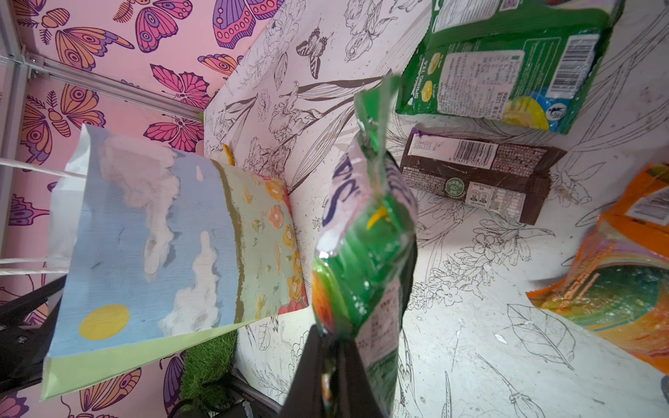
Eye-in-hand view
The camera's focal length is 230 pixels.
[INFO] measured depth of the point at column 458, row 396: 22 cm
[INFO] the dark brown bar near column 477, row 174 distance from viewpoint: 21 cm
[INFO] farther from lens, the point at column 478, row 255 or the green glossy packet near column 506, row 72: the point at column 478, row 255
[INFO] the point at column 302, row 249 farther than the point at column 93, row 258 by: 21 cm
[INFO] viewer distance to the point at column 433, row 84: 23 cm
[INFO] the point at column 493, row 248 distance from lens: 21 cm
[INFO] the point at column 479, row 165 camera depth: 20 cm
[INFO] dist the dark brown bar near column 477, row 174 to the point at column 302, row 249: 27 cm
